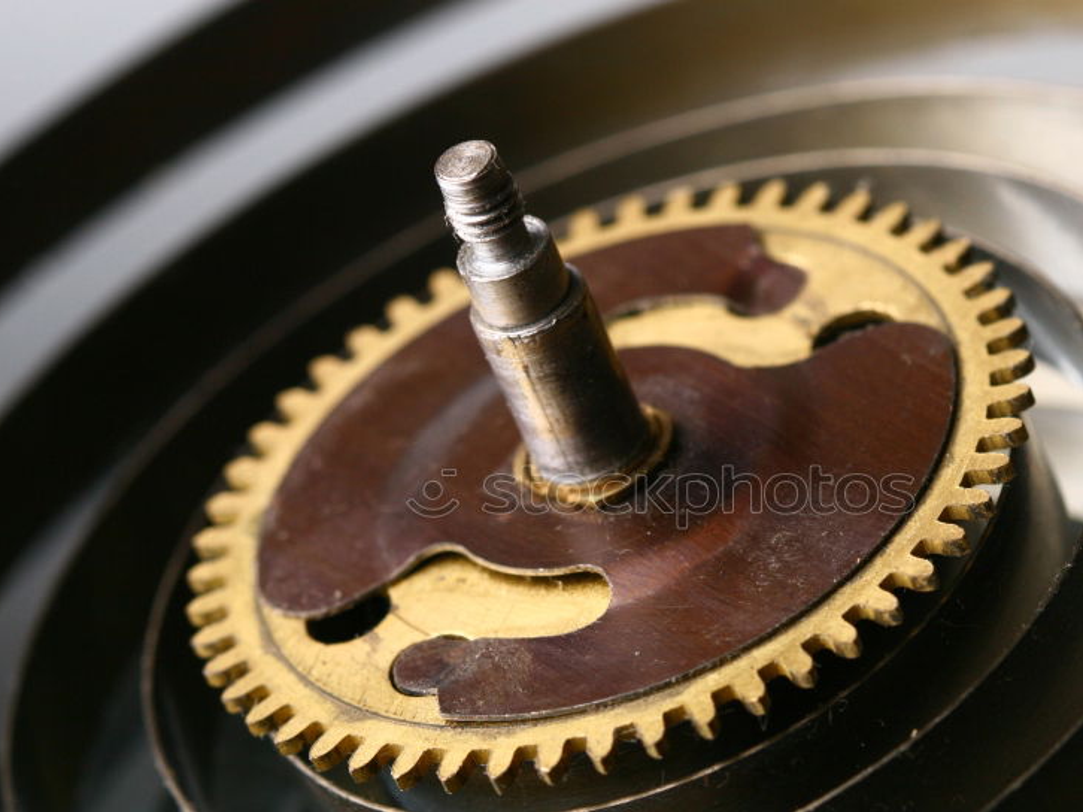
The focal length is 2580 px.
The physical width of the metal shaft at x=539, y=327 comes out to 0.4 cm.
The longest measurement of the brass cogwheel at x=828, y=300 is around 3.5 cm.
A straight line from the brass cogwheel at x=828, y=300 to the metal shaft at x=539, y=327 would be 1.6 cm long.
